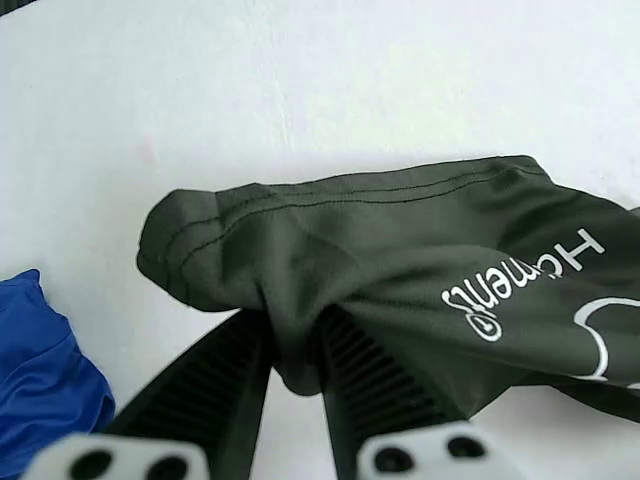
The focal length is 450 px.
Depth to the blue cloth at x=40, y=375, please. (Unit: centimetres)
31.6 centimetres.

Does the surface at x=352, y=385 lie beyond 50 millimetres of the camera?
Yes.

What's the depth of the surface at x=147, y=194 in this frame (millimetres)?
354 millimetres.

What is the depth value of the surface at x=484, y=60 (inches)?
11.9 inches.

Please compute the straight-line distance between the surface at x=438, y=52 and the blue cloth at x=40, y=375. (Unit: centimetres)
35.4 centimetres.

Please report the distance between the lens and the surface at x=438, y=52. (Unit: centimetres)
31.0 centimetres.

